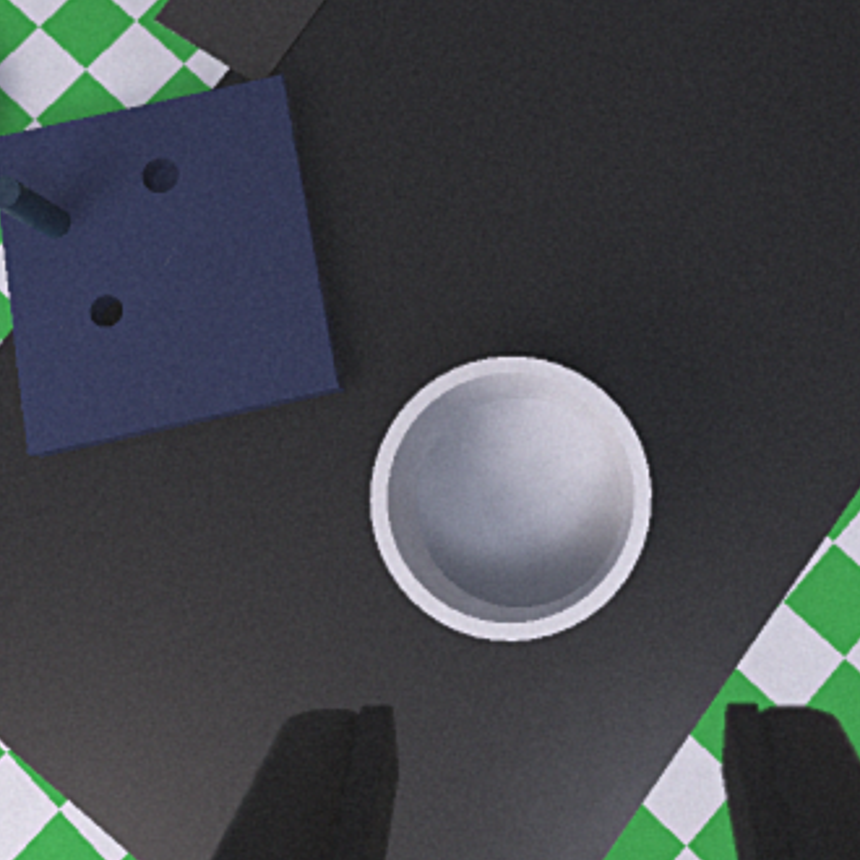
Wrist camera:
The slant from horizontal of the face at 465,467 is 0 degrees.
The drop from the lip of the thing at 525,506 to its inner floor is 4.4 cm.
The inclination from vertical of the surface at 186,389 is 90 degrees.
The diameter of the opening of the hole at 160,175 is 1.3 cm.
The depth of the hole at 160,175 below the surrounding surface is 0.9 cm.
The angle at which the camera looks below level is 80 degrees.
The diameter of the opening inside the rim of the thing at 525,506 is 7.3 cm.
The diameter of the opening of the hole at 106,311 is 1.2 cm.
